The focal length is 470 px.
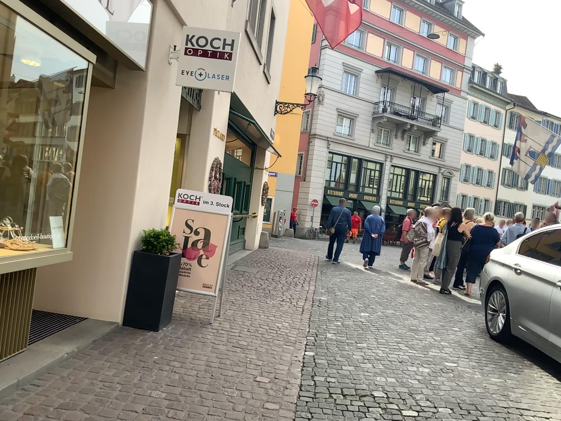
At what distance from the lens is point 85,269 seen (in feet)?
14.2

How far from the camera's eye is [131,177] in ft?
14.0

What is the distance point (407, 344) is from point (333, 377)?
4.48 ft

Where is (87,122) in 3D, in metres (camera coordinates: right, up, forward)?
(-1.73, 0.81, 4.29)

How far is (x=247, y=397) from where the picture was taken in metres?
3.21

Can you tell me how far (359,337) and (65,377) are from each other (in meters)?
2.98

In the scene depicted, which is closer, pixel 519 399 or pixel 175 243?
pixel 519 399

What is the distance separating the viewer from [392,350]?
459cm

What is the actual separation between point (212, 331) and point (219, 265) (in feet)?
2.30

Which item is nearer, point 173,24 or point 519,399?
point 519,399

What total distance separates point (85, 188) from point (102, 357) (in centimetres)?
162

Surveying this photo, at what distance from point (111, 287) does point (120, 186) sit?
933 millimetres

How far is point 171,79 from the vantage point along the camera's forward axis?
4.72 m

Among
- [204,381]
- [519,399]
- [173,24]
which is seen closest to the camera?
[204,381]

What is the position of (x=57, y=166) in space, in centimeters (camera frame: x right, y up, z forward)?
(-202, 41, 432)

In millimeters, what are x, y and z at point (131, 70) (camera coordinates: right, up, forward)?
(-1336, 1298, 4320)

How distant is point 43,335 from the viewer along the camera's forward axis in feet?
12.2

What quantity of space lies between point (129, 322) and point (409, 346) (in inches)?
109

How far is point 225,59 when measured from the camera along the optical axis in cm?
472

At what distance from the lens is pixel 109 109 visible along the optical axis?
433 cm

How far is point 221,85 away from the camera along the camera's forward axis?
480cm

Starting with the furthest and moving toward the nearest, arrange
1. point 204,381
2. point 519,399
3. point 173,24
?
point 173,24 > point 519,399 > point 204,381
